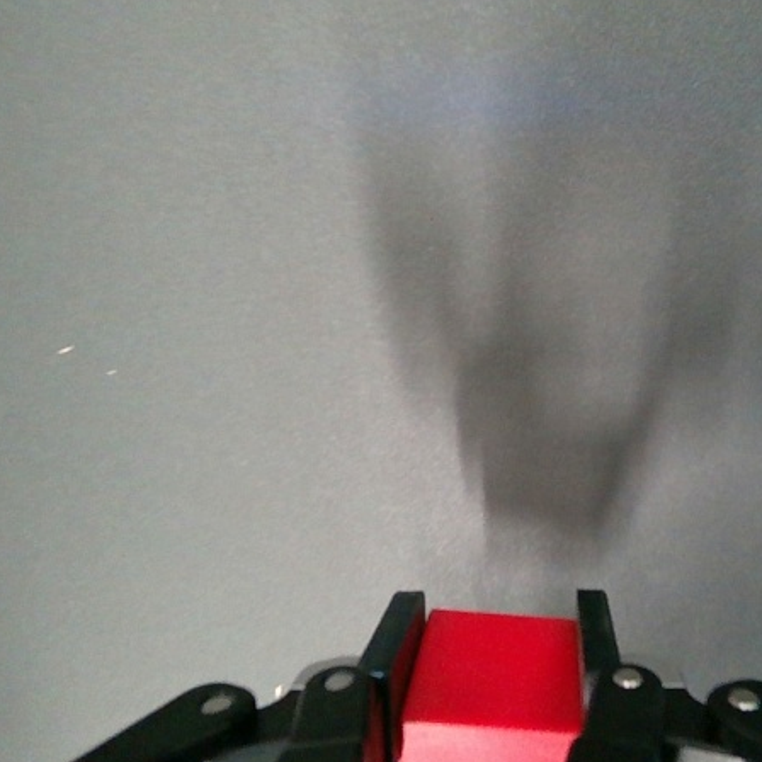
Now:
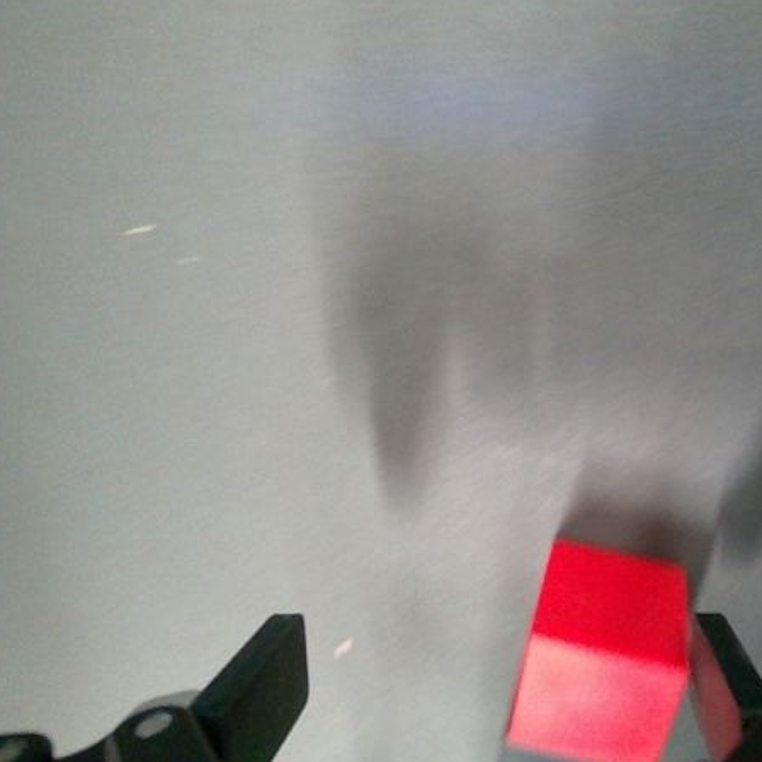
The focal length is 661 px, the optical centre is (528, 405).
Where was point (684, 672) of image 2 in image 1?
moved
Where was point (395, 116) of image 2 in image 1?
[265, 252]
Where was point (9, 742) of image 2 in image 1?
on the gripper
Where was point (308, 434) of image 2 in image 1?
[216, 515]
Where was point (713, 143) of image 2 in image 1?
[525, 263]
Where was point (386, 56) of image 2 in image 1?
[253, 206]
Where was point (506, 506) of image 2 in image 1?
[395, 561]
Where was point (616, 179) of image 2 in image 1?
[452, 293]
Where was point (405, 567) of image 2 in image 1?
[314, 621]
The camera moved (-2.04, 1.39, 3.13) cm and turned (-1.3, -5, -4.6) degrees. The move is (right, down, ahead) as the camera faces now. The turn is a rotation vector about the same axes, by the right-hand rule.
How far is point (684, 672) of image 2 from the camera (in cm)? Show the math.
In image 1: it moved, so can't triangulate
Depth ≈ 13.5 cm
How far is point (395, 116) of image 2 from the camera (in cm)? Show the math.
In image 1: (265, 252)
Lens distortion: small
Without the rotation = (265, 252) rotated by (1.3, 5, 4.6) degrees = (342, 223)
Disparity in y = 223 - 116 = 107 px
Pixels from centre = 223 - 405 = -182 px
Depth = (focal length × move down - pixels from centre × move ahead) / disparity = (661 × 1.39 - (-182) × 3.13) / 107 = (918.79 - (-569.66)) / 107 = 1488.45 / 107 = 13.9 cm
